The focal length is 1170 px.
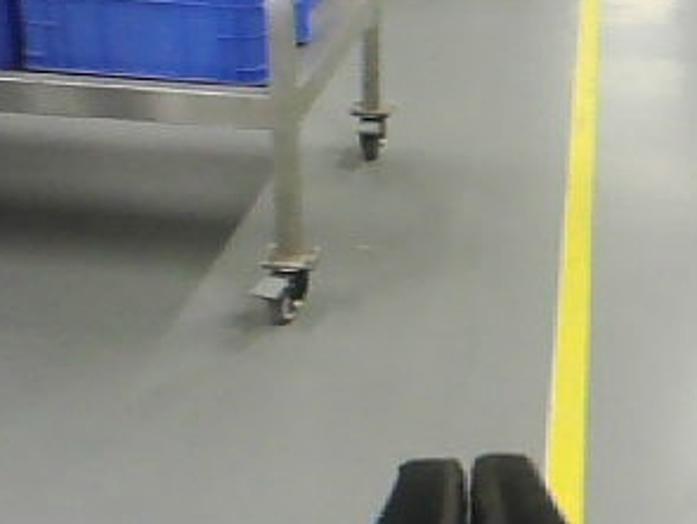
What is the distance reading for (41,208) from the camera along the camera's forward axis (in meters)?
2.23

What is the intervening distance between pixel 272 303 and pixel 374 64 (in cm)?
96.2

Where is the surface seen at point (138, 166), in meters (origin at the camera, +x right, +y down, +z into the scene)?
(-0.418, -0.192, 2.404)

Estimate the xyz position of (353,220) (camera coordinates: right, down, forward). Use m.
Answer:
(0.010, -0.078, 2.209)

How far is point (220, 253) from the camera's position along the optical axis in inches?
81.78

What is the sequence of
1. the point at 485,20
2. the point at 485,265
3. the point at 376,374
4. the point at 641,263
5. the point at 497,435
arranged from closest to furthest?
the point at 497,435, the point at 376,374, the point at 485,265, the point at 641,263, the point at 485,20

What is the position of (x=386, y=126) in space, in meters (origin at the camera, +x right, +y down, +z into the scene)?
(0.092, -0.326, 2.805)

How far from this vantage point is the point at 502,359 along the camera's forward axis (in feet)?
5.71

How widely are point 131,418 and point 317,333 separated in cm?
32.5

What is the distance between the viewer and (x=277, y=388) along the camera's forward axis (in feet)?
5.54

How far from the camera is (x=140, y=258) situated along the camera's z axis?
6.763 feet

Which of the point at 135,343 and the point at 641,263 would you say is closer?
the point at 135,343

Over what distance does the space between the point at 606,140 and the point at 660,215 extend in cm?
42.8

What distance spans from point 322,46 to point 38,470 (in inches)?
38.37

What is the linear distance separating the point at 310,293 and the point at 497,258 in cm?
34.7

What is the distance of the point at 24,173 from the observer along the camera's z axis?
2360 millimetres

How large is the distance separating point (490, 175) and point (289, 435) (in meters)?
1.18

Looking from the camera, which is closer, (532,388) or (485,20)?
(532,388)

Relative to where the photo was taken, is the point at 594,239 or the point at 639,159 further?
the point at 639,159

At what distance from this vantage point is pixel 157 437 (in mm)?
1596

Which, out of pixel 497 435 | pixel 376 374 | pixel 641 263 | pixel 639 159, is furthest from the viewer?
pixel 639 159

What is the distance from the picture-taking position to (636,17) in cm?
373.1

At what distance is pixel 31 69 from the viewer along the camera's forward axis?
1.75 metres
